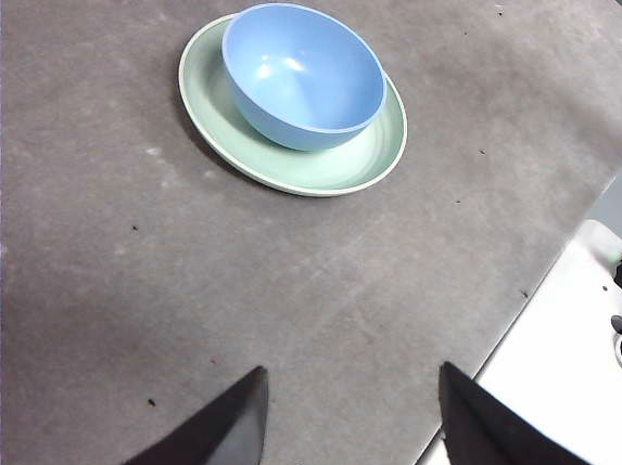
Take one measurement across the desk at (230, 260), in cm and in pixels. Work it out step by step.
True size ≈ 44.2 cm
Opposite edges: (8, 260), (551, 260)
Size in pixels = 551 - 8 = 543 px
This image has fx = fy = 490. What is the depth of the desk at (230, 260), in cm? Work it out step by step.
Depth = focal length * true size / size in pixels = 490 * 44.2 / 543 = 39.9 cm
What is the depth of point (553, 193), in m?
0.531
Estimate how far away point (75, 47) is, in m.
0.394
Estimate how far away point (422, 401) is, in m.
0.367
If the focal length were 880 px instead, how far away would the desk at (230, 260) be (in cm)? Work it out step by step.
Depth = focal length * true size / size in pixels = 880 * 44.2 / 543 = 71.6 cm
